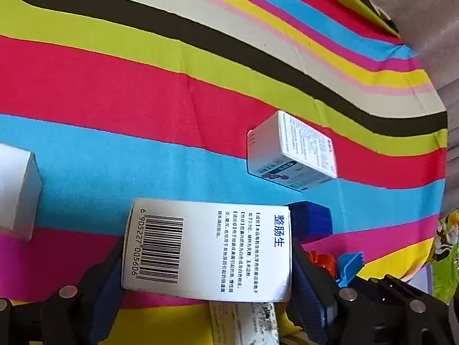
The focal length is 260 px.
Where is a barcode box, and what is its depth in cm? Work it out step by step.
Location: (207, 254)
Edge pixels: (205, 300), (210, 202)
Span in the image = sqrt((210 - 205)^2 + (300 - 202)^2) = 98 px
Actual span ≈ 3.9 cm
Depth = focal length * actual span / span in the image = 260 * 3.9 / 98 = 10.3 cm
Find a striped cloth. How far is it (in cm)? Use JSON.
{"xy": [94, 99], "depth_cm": 15.6}
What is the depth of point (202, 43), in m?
0.231
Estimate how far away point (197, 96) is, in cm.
20.2
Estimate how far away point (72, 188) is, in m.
0.132
